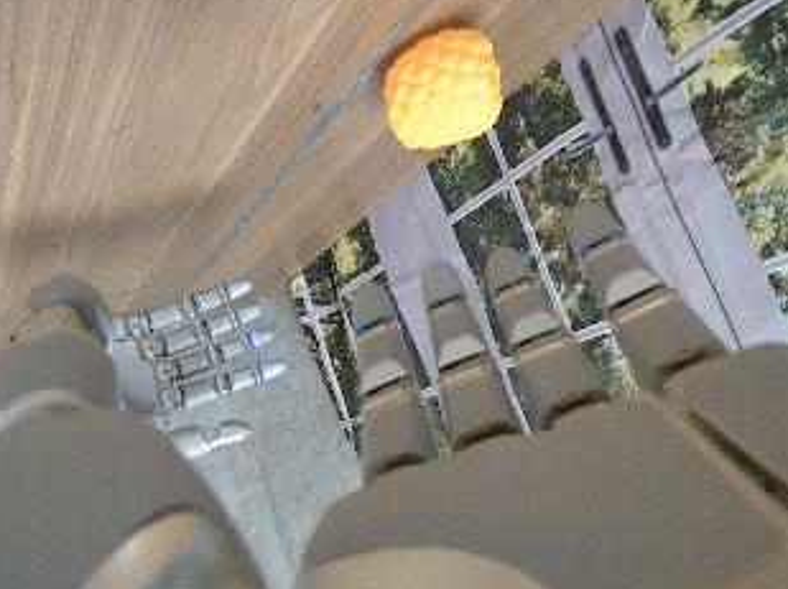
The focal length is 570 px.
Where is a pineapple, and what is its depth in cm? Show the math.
Position in the image: (439, 87)
Opposite edges: (387, 107), (500, 69)
Apparent size = √((500 - 387)² + (107 - 69)²) = 119 px
Real size ≈ 9.5 cm
Depth = focal length · real size / apparent size = 570 · 9.5 / 119 = 45.5 cm
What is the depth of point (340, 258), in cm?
97.4
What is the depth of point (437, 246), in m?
0.81
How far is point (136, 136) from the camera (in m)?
0.43
